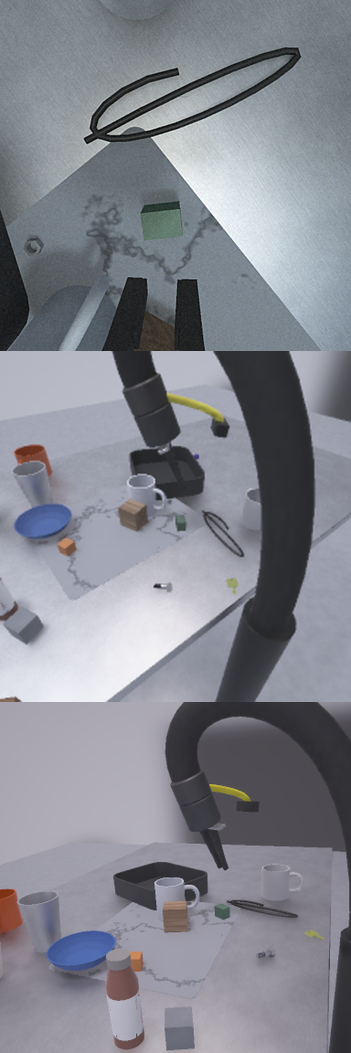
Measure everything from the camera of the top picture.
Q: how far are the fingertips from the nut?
roughly 0.172 meters

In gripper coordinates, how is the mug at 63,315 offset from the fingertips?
left: 0.080 meters, down: 0.089 meters, forward: 0.047 meters

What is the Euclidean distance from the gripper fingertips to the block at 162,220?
roughly 0.096 meters

